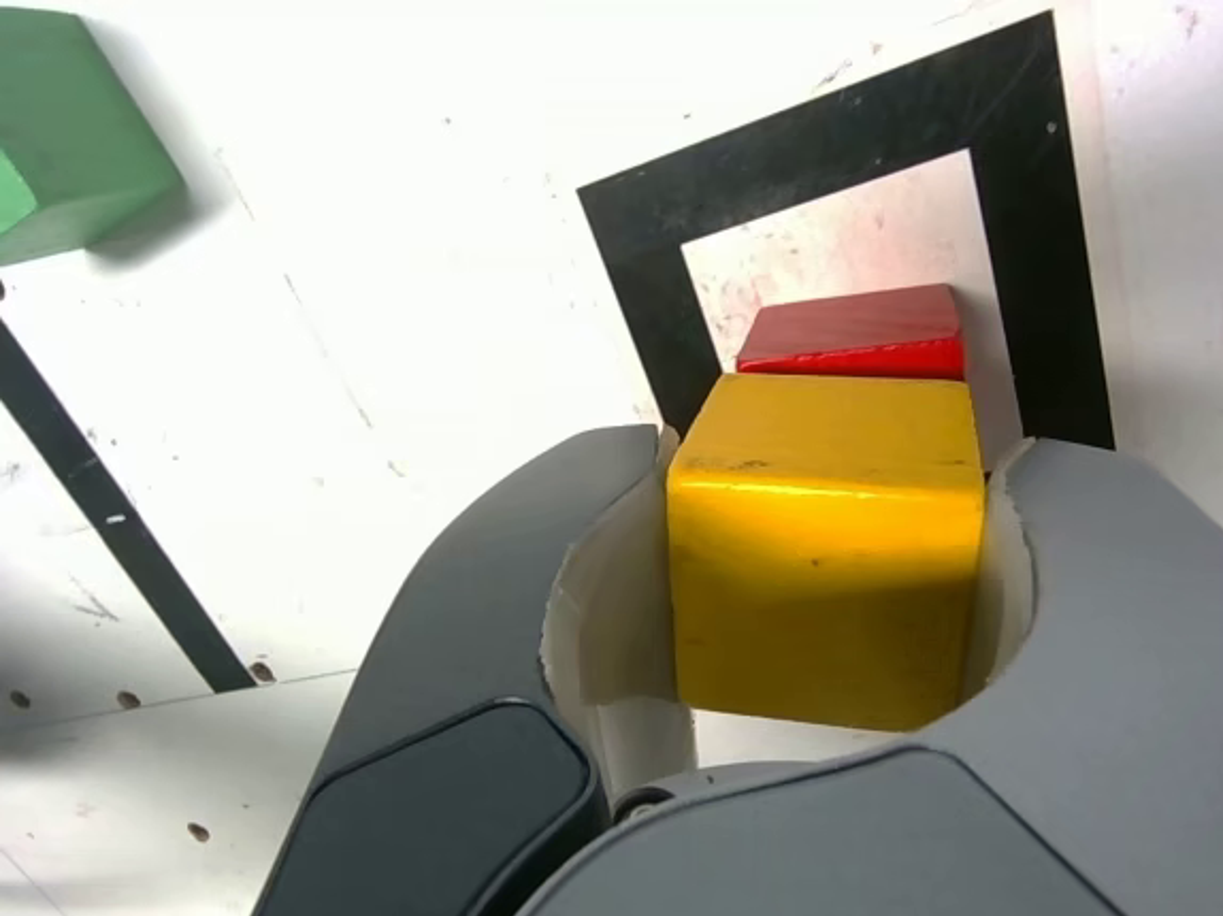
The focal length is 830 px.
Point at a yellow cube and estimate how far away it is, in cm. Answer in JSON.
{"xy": [827, 542], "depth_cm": 10.7}
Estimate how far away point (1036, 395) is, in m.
0.182
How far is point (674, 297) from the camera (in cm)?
18.8
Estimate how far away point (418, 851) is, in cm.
6.4
